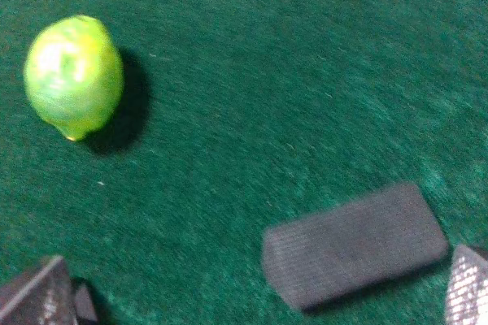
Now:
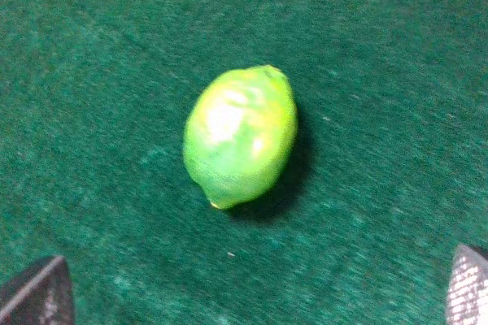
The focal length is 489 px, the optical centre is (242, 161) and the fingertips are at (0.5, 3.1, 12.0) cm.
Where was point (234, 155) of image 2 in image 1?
[62, 79]
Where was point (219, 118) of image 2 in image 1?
[44, 55]
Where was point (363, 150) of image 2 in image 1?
[189, 72]
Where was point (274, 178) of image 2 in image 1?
[108, 98]
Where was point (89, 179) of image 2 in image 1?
out of view
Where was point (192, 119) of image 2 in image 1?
[26, 67]
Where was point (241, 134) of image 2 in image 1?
[64, 63]
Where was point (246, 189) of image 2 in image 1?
[82, 107]
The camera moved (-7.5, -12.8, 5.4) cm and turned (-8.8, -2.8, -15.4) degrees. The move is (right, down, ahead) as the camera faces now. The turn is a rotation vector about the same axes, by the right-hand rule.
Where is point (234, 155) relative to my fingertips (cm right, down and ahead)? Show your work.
In image 1: (62, 79)
Lens distortion: small
Without the rotation = (62, 79) rotated by (8.8, 2.8, 15.4) degrees = (120, -42)
Parallax in y = -42 - 155 = -197 px
Pixels from centre = -42 - 161 = -203 px
Depth = (focal length * move down - pixels from centre * move ahead) / parallax = (489 * (-12.8) - (-203) * 5.4) / (-197) = (-6259.2 - (-1096.2)) / (-197) = -5163 / (-197) = 26.2 cm
Right of the camera = (x - centre x) * depth / focal length = (234 - 242) * 26.2 / 489 = -0.4 cm
Down from the camera = (y - centre y) * depth / focal length = (155 - 161) * 26.2 / 489 = -0.3 cm
From the fingertips = (right, down, depth) - fingertips = (-0.4, -0.3, 26.2) - (0.5, 3.1, 12.0) = (-0.9, -3.4, 14.2) cm
Between the fingers? no
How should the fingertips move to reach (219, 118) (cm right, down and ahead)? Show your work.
In image 1: (44, 55)
Lens distortion: small
Without the rotation = (44, 55) rotated by (8.8, 2.8, 15.4) degrees = (108, -72)
Parallax in y = -72 - 118 = -190 px
Pixels from centre = -72 - 161 = -233 px
Depth = (focal length * move down - pixels from centre * move ahead) / parallax = (489 * (-12.8) - (-233) * 5.4) / (-190) = (-6259.2 - (-1258.2)) / (-190) = -5001 / (-190) = 26.3 cm
Right of the camera = (x - centre x) * depth / focal length = (219 - 242) * 26.3 / 489 = -1.2 cm
Down from the camera = (y - centre y) * depth / focal length = (118 - 161) * 26.3 / 489 = -2.3 cm
From the fingertips = (right, down, depth) - fingertips = (-1.2, -2.3, 26.3) - (0.5, 3.1, 12.0) = (-1.7, -5.4, 14.3) cm
Between the fingers? no
